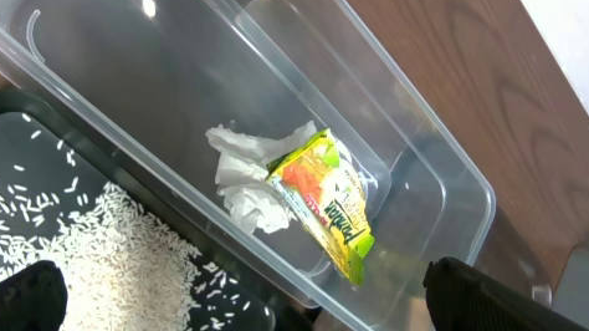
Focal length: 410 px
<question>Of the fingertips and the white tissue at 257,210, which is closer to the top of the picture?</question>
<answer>the white tissue at 257,210</answer>
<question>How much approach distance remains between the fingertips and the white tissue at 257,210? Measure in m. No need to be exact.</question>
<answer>approx. 0.15 m</answer>
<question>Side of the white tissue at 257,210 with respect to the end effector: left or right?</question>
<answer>right</answer>
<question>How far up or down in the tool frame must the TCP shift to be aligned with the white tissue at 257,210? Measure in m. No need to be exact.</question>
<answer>0.09 m down</answer>
